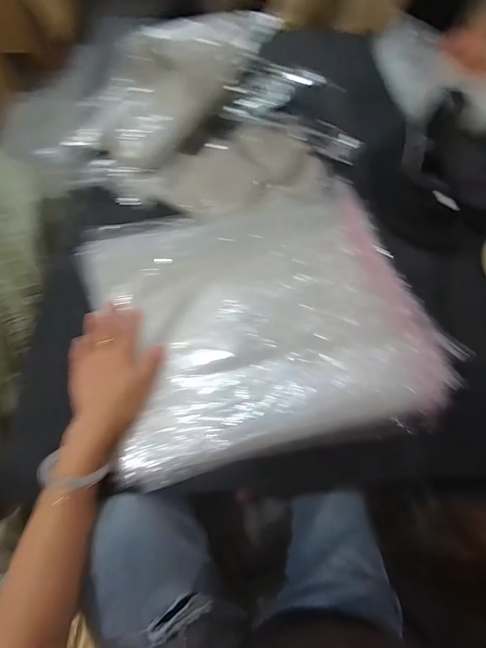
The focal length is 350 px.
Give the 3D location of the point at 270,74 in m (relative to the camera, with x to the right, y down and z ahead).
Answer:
(0.043, -0.391, 0.558)

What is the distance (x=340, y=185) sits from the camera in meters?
0.527

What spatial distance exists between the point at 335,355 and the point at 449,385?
0.132 meters

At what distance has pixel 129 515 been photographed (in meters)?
0.351

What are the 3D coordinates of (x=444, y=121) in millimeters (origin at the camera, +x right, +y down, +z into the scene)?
(326, -327, 576)

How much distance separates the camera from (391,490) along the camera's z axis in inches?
40.57

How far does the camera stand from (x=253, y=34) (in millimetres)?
571

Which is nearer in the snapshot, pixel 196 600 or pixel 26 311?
pixel 196 600

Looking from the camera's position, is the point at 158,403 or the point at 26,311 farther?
the point at 26,311

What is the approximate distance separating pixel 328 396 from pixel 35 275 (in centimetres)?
44.5

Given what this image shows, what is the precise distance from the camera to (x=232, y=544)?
103.7 centimetres

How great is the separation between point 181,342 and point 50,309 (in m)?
0.206

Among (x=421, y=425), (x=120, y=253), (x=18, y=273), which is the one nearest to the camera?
(x=421, y=425)

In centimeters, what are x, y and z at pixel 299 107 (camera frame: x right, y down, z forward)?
(10.5, -39.9, 65.6)

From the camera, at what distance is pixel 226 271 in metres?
0.488

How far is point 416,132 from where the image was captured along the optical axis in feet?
1.926

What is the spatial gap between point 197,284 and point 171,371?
127mm

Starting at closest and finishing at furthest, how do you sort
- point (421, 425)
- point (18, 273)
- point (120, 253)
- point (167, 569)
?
point (167, 569), point (421, 425), point (120, 253), point (18, 273)

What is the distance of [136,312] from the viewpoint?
18.11 inches

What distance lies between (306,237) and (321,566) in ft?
1.683

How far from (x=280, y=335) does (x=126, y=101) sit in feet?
1.523

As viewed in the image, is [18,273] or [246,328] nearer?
[246,328]

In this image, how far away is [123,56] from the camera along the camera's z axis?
57.7 centimetres
